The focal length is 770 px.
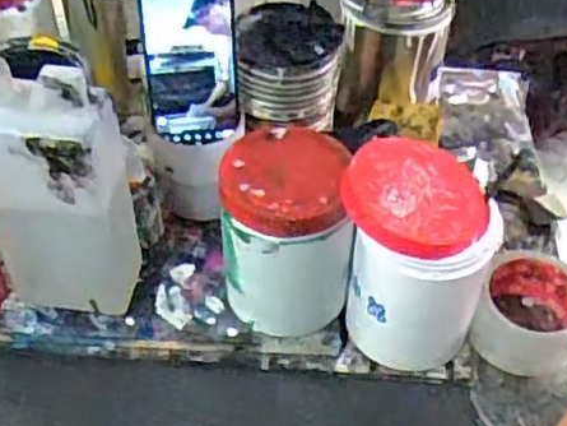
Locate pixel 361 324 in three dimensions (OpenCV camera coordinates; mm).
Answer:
(63, 90, 624)

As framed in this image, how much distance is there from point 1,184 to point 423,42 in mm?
410

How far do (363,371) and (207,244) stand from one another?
0.596 feet

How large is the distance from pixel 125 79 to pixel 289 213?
0.35 metres

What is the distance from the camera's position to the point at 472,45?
1990 millimetres

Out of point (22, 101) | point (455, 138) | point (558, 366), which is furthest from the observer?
point (455, 138)

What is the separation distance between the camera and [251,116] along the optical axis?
0.71 meters

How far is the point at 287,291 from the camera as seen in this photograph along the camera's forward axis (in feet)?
1.99

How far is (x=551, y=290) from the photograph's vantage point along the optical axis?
2.197 feet

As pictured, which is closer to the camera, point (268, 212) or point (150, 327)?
point (268, 212)

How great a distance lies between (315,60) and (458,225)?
0.738 feet

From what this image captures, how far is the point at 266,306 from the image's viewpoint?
2.013ft

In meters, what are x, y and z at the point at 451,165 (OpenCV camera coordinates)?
(0.126, -0.036, 0.578)

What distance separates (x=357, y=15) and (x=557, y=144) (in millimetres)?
1529

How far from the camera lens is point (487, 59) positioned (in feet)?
6.66

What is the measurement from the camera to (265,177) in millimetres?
553

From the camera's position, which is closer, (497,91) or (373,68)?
(373,68)

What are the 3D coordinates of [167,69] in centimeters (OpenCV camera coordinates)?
(-9.8, -12.1, 65.6)

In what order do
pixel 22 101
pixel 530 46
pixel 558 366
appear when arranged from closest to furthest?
pixel 22 101
pixel 558 366
pixel 530 46

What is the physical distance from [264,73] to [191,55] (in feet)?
0.22

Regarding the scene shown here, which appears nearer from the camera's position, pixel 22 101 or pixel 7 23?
pixel 22 101

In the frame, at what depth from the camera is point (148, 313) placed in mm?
652

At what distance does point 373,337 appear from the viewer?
623 millimetres
